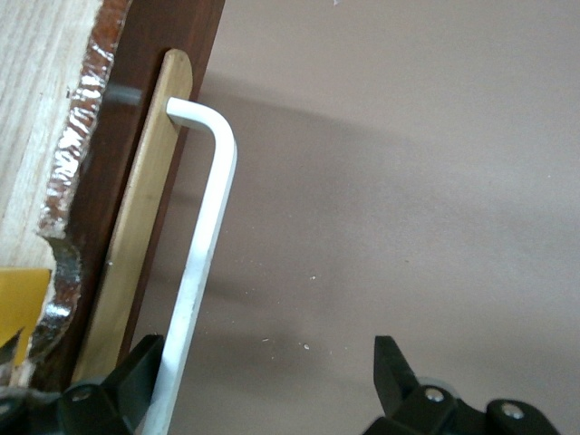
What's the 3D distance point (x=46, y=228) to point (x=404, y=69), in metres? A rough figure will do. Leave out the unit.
0.30
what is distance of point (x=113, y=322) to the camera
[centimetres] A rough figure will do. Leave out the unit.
14
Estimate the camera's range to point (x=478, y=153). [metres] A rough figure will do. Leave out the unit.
0.30
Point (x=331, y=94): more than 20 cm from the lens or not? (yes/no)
yes
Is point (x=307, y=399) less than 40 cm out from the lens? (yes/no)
yes
